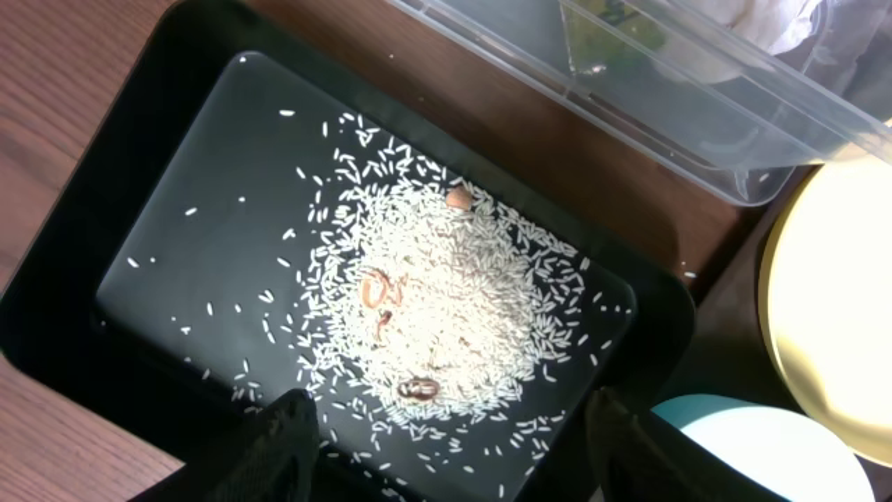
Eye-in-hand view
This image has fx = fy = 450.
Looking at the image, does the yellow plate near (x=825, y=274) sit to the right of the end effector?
yes
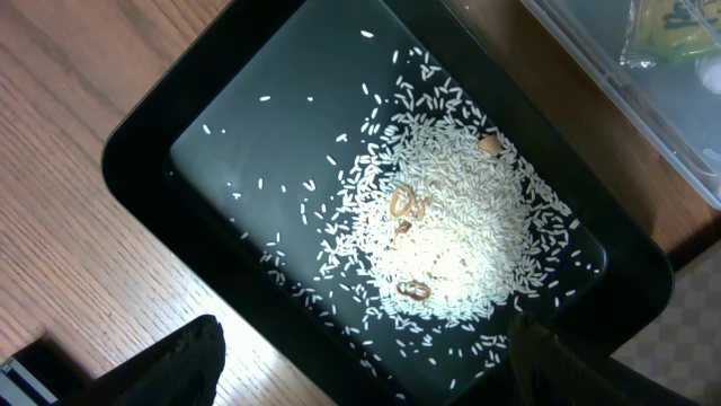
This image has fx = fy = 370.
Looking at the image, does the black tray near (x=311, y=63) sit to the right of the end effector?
no
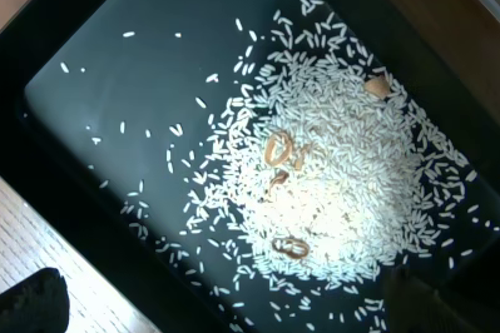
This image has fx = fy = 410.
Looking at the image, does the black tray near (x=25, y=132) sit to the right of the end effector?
no
